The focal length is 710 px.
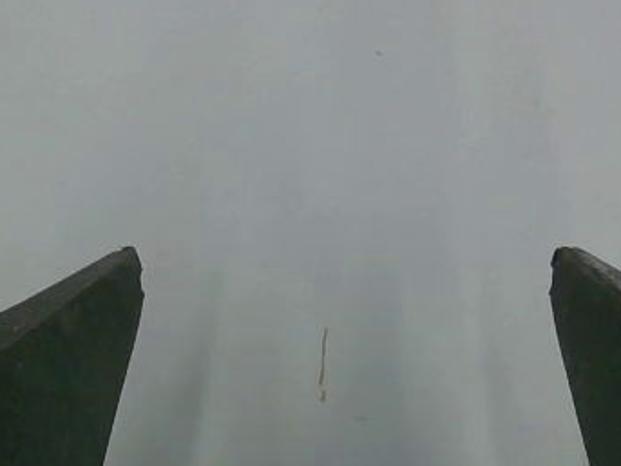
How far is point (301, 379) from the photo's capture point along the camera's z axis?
0.237 m

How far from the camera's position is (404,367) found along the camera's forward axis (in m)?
0.234

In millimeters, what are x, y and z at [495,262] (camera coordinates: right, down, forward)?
(66, 10, 250)

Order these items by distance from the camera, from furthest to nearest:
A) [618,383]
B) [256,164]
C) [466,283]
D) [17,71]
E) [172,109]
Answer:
[17,71] → [172,109] → [256,164] → [466,283] → [618,383]

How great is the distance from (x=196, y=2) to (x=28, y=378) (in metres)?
0.279

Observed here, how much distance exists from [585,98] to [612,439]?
0.662 ft

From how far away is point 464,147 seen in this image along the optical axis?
0.279m

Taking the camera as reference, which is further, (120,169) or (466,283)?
(120,169)

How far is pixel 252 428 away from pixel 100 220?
0.106m

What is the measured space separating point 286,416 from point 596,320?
0.431ft

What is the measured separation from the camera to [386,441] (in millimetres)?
223

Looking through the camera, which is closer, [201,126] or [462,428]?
[462,428]

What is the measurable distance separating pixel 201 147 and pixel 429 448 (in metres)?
0.151

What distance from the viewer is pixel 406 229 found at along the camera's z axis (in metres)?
0.262

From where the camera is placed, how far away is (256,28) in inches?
13.07

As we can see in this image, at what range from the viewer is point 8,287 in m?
0.271

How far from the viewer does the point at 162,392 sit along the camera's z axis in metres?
0.241

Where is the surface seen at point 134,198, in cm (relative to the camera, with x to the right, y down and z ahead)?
(-7.0, -1.4, 28.6)

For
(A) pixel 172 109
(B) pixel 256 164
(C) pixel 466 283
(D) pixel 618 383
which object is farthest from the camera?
(A) pixel 172 109

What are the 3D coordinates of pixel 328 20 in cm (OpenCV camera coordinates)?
(0.9, -10.0, 32.8)

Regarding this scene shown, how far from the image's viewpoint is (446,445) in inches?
8.65

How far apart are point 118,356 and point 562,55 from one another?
238 millimetres

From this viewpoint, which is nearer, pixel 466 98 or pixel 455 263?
pixel 455 263
